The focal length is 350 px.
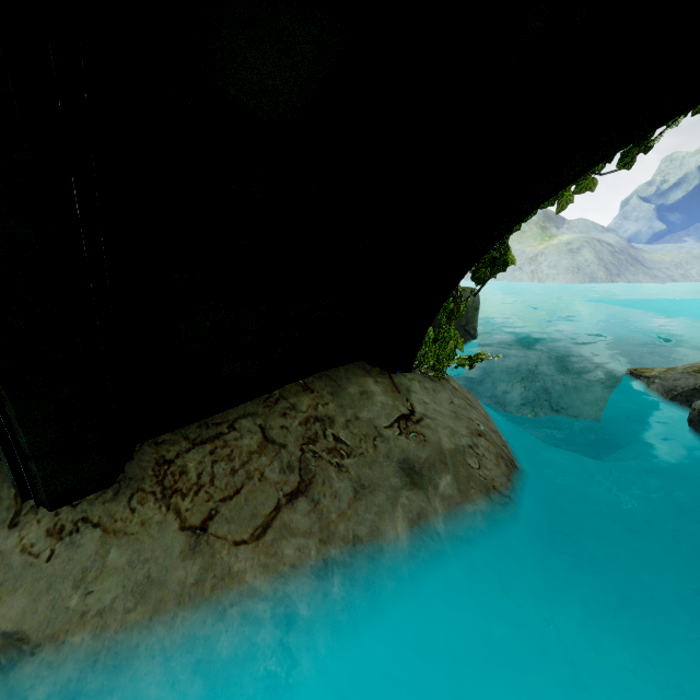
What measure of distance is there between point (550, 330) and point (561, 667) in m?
29.0

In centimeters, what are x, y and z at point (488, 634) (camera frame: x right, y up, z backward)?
(107, -221, -271)

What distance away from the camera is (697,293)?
32406 mm

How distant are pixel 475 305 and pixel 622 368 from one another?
20.9 m

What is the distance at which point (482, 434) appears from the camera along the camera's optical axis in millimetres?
4145

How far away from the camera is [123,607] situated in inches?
92.6

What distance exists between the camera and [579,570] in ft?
10.7

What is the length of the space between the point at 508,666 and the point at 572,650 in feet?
1.71

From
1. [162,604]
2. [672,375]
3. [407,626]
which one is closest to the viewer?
[162,604]

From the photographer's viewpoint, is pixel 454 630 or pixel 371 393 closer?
pixel 454 630

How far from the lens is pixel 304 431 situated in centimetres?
354

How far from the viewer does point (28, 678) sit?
81.4 inches

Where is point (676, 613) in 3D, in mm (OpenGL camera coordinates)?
(2689, -2167, -2883)

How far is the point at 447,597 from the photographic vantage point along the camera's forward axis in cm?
283

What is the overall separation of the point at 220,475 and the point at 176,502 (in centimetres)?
38

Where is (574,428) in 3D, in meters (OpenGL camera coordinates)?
(5.94, -2.07, -9.25)

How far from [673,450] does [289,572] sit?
6035mm

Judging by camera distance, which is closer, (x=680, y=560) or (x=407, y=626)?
(x=407, y=626)

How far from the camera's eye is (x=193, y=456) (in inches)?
124

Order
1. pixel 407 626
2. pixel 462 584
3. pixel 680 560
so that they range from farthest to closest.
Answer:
1. pixel 680 560
2. pixel 462 584
3. pixel 407 626

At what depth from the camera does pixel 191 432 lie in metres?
3.32

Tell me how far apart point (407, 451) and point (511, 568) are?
1.33 meters

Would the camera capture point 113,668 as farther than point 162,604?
No
